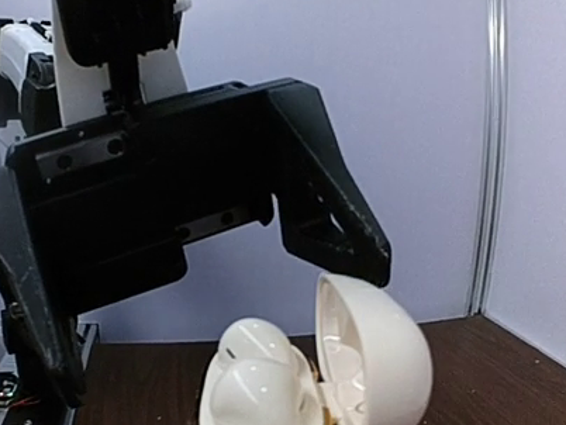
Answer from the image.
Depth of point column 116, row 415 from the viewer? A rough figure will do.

Approx. 20 inches

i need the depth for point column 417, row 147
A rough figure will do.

Approx. 33 inches

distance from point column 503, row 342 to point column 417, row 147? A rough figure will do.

Approx. 15 inches

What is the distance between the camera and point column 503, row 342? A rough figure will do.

Approx. 29 inches

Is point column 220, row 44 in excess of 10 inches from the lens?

Yes

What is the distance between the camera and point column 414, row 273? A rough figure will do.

Approx. 34 inches

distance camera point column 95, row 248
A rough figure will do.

Approx. 7 inches

